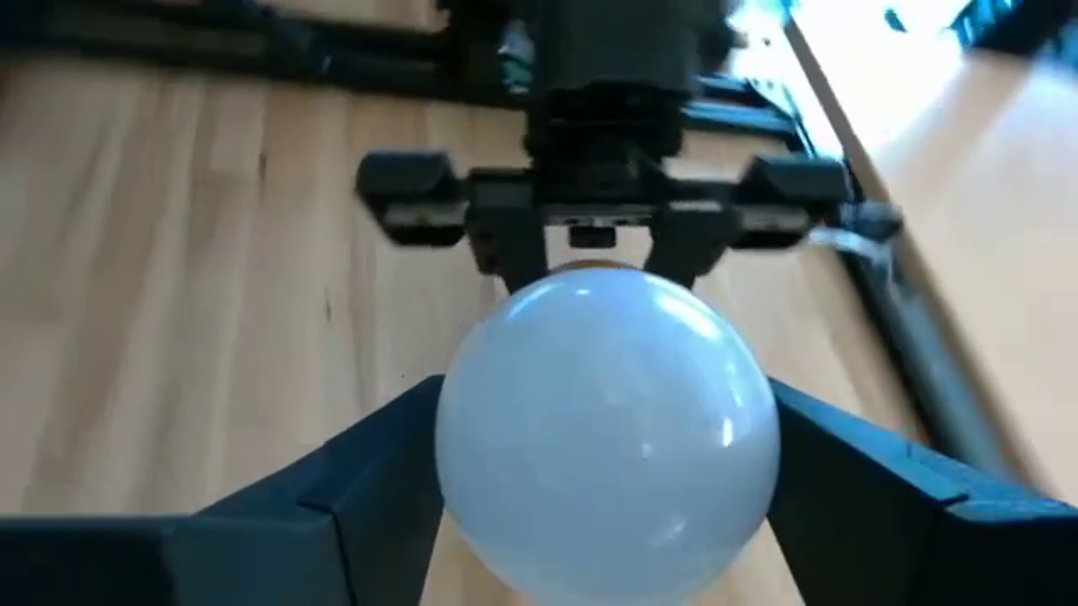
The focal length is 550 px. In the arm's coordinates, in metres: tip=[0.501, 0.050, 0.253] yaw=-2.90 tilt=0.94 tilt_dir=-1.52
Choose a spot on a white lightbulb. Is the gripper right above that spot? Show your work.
White lightbulb: at (607, 430)
Where the gripper would land: (601, 397)
Gap right in the picture ~ -0.009 m
Gap up in the picture ~ -0.016 m
Picture right, in the arm's axes = (cos(yaw), sin(yaw)) = (cos(-2.90), sin(-2.90)) = (-0.971, -0.239)
Picture up, in the arm's axes = (-sin(yaw), cos(yaw)) = (0.239, -0.971)
Move = gap right * picture right + gap up * picture up = -0.009 * (-0.971, -0.239) + (-0.016) * (0.239, -0.971) = (0.005, 0.018) m
Goal = tip + move = (0.501, 0.050) + (0.005, 0.018) = (0.506, 0.068) m
Length of the move = sqrt(0.005**2 + 0.018**2) = 0.019 m
Lined up (within 0.02 m)? 0.019 < 0.02, so yes
